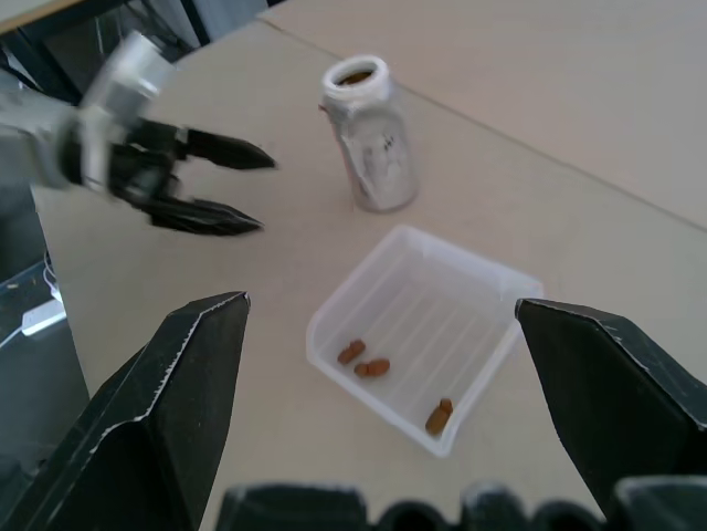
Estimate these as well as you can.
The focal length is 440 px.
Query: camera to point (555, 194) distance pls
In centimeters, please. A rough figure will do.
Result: approx. 34 centimeters
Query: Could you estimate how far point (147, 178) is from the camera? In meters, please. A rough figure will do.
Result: approx. 0.30 meters
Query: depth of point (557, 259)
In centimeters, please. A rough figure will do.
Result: approx. 30 centimeters
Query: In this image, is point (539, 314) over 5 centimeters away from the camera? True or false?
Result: true
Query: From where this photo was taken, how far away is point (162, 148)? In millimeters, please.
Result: approx. 305 millimeters
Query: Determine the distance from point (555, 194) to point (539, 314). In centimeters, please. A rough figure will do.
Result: approx. 28 centimeters
